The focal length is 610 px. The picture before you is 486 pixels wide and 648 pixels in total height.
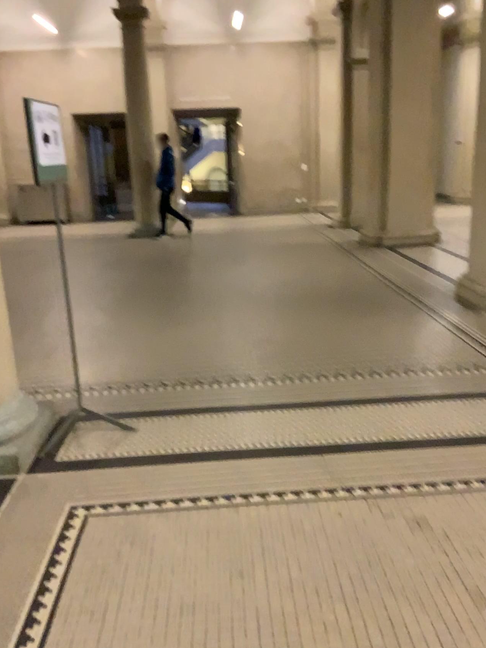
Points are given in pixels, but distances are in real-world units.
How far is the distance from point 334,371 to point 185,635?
2.70 metres

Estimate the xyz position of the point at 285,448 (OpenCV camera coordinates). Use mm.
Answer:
(234, 681, 3363)

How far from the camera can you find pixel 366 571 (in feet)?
7.64

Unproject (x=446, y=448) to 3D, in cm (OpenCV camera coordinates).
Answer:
(109, 67, 329)

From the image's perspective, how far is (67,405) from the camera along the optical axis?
402 centimetres

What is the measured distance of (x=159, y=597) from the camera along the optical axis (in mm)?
2244

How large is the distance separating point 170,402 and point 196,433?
0.53 metres

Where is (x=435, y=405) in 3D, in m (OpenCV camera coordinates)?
(1.20, 0.51, 3.84)

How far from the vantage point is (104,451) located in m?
3.37

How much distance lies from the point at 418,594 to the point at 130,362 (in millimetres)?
3069

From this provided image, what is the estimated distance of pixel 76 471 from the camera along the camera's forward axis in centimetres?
317

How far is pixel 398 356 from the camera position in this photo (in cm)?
475

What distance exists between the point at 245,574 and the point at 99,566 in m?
0.58

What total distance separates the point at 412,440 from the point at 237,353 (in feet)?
6.18

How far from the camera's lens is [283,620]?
2.11 m

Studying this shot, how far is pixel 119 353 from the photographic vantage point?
4979 millimetres

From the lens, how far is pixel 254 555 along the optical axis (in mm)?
2462

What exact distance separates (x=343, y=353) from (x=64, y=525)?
274cm
